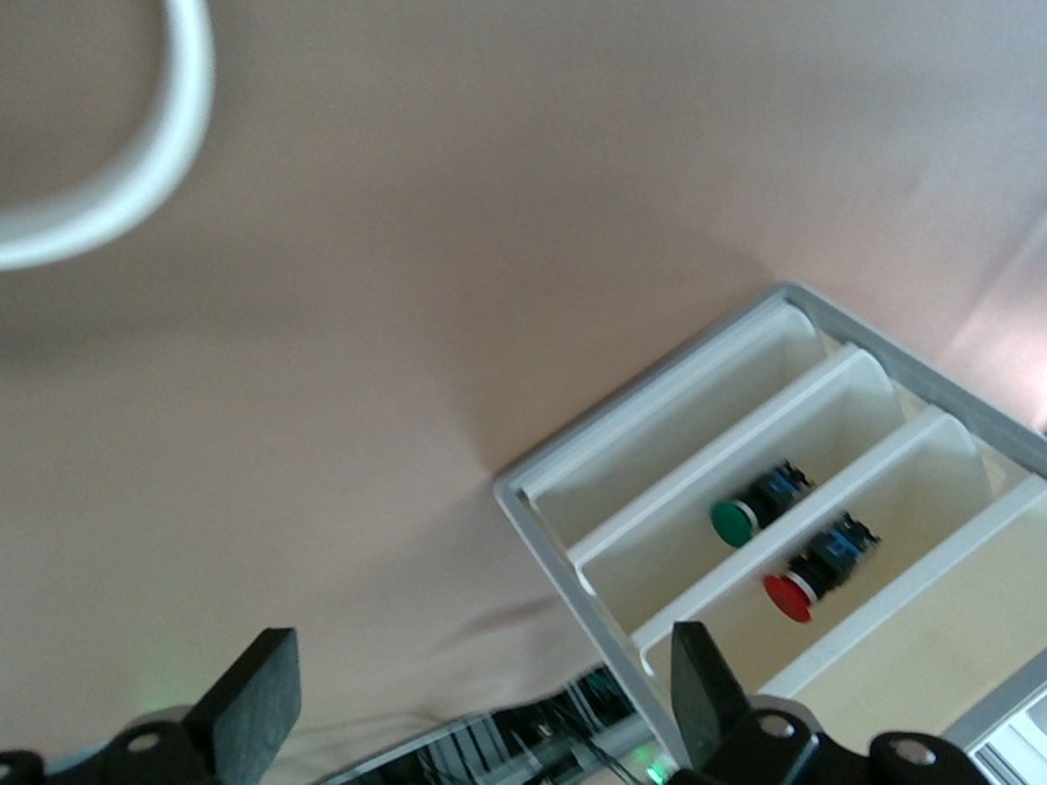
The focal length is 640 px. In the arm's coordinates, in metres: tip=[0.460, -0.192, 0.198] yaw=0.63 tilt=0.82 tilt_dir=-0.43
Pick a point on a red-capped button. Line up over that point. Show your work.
Red-capped button: at (787, 596)
Where the gripper would land: (296, 261)
Offset right in the image ~ 0.226 m
Offset up in the image ~ -0.239 m
Image right, in the arm's axes = (cos(yaw), sin(yaw)) = (cos(0.63), sin(0.63)) = (0.808, 0.589)
Image up, in the arm's axes = (-sin(yaw), cos(yaw)) = (-0.589, 0.808)
Move = offset right * image right + offset up * image up = 0.226 * (0.808, 0.589) + (-0.239) * (-0.589, 0.808) = (0.323, -0.060) m
New position = tip + move = (0.460, -0.192) + (0.323, -0.060) = (0.783, -0.252) m
Distance to move = sqrt(0.323**2 + (-0.060)**2) = 0.329 m
Lined up to begin with (within 0.02 m)? 0.329 >= 0.02, so no
